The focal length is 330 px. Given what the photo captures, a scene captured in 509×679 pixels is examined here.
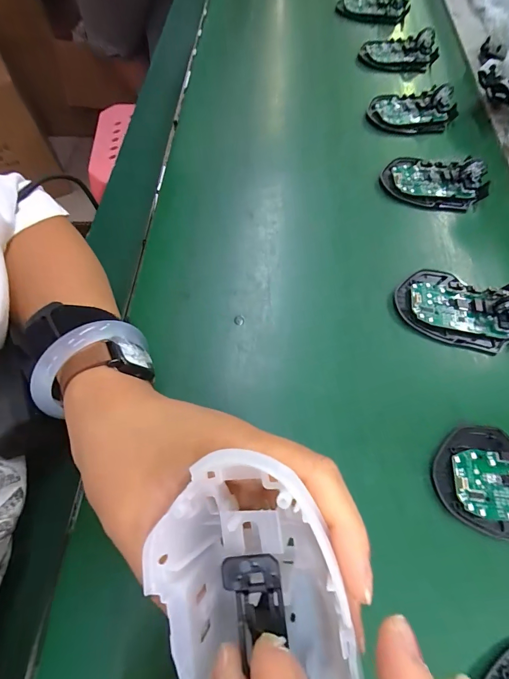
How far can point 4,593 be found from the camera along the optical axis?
0.198 m

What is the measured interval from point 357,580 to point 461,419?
0.671ft

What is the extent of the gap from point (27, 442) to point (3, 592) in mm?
87

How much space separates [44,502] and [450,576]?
0.271 meters

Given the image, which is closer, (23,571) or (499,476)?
(23,571)

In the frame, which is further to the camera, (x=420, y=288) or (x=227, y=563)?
(x=420, y=288)

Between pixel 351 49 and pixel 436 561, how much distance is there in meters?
0.725

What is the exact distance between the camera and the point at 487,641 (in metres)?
0.199

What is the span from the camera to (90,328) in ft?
0.582

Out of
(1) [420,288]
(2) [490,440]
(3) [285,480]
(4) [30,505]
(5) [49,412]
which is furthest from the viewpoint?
(1) [420,288]

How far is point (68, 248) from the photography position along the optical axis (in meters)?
0.246

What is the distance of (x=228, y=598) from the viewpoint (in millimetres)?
141

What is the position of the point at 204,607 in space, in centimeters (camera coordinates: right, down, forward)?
(-1.9, 10.2, 12.6)

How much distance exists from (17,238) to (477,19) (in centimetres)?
77.0

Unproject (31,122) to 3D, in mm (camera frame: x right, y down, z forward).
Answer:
(-830, -807, 1223)

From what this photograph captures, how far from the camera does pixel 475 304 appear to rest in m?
0.290

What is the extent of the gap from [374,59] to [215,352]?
0.474m

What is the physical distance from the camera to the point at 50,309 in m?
0.187

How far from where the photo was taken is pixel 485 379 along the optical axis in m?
0.282

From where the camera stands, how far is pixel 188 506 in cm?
11.8

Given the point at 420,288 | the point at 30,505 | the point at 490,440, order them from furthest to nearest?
the point at 420,288 → the point at 490,440 → the point at 30,505

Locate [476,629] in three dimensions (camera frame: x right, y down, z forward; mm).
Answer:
(137, 179, 202)

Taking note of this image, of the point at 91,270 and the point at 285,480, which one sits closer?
the point at 285,480
